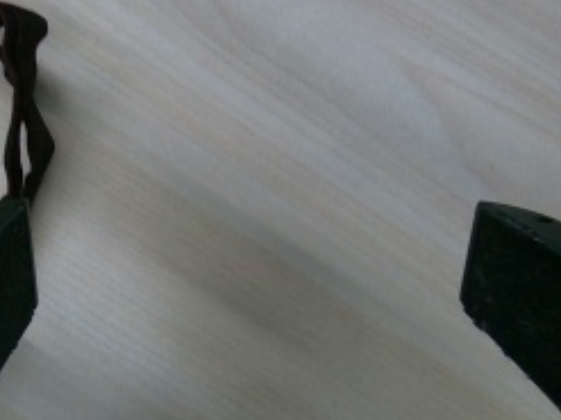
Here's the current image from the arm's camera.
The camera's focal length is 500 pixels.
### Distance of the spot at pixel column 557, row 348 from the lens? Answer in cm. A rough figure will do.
~8 cm

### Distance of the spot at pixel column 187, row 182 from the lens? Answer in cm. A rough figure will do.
~15 cm

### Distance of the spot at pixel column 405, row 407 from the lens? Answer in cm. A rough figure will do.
~15 cm

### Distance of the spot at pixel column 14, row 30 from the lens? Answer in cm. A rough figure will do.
~13 cm

